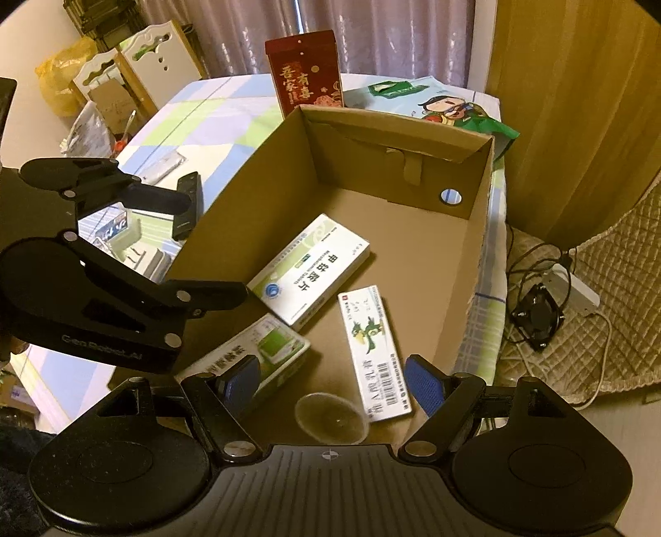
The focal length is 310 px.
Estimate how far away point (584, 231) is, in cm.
65.7
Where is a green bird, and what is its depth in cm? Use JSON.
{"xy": [372, 347], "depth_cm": 26.8}
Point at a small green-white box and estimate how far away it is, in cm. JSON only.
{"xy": [265, 351], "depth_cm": 27.4}
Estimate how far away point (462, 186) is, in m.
0.306
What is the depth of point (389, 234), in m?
0.353
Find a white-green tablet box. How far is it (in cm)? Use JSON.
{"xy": [310, 269], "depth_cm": 31.7}
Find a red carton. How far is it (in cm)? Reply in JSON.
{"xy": [306, 70], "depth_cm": 38.4}
